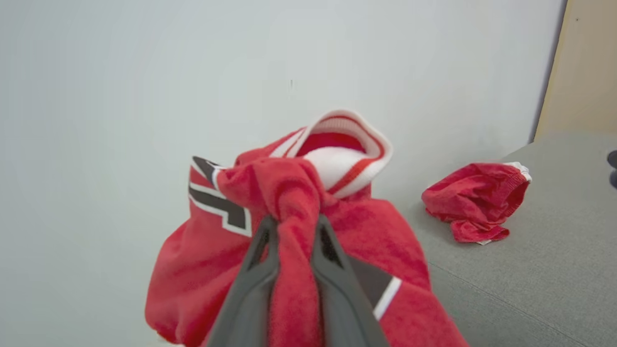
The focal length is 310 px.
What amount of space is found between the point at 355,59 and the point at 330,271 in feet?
2.309

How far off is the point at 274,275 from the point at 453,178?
1.814ft

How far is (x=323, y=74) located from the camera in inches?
26.27

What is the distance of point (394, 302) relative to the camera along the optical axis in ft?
0.286

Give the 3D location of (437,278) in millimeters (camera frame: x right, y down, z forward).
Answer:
(205, 168, 503)

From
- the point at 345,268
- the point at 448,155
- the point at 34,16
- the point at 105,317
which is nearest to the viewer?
the point at 345,268

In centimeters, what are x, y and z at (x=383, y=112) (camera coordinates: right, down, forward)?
(19.4, -16.0, 82.6)

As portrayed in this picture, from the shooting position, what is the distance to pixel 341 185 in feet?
0.330

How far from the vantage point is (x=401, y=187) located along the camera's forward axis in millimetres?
979

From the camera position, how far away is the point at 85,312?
490 mm

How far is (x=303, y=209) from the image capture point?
0.087 m

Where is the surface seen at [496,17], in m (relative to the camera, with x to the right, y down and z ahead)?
(0.612, -0.510, 1.038)

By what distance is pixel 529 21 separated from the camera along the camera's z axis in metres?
1.205

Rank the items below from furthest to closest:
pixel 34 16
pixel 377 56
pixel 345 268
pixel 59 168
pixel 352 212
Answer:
1. pixel 377 56
2. pixel 59 168
3. pixel 34 16
4. pixel 352 212
5. pixel 345 268

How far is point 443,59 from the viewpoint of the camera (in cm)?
92.3

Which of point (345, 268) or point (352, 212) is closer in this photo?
point (345, 268)

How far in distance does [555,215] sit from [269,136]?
0.541 metres

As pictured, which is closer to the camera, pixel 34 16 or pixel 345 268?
pixel 345 268

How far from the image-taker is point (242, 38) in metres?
0.534

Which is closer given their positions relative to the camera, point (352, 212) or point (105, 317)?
point (352, 212)

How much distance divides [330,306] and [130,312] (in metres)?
0.628

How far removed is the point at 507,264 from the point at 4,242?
738 millimetres

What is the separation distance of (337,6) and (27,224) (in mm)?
667
